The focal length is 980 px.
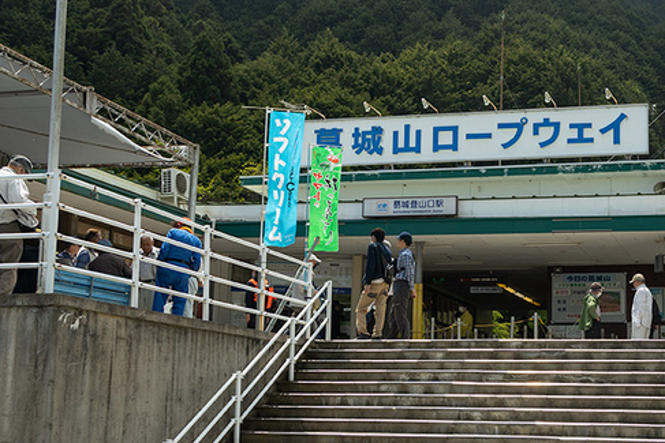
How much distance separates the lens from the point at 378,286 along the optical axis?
1567cm

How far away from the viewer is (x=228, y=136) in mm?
51839

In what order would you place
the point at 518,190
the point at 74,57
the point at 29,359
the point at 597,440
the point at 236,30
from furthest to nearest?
the point at 236,30 → the point at 74,57 → the point at 518,190 → the point at 597,440 → the point at 29,359

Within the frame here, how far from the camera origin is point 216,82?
57.0 meters

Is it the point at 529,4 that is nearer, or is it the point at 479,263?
the point at 479,263

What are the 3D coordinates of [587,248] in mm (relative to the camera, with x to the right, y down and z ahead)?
(6404, 679, 23882)

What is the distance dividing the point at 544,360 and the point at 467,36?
5569 cm

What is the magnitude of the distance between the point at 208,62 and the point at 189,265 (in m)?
44.7

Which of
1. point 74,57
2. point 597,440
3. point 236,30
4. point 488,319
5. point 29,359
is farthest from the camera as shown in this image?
point 236,30

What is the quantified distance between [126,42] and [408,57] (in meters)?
16.6

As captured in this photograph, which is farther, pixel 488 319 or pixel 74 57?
pixel 74 57

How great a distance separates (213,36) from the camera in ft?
189

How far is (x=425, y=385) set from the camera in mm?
12512

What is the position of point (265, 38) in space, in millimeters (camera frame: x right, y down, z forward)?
(-4445, -12839, 70731)

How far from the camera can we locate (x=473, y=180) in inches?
977

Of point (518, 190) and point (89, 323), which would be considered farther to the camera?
point (518, 190)

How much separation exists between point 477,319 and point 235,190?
16.7m

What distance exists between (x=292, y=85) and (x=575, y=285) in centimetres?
3359

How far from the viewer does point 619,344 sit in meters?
13.4

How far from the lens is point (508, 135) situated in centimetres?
2481

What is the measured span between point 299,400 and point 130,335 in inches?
133

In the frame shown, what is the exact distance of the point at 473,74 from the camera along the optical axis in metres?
55.1

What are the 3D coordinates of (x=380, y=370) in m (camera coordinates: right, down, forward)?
(0.67, 2.03, 13.33)
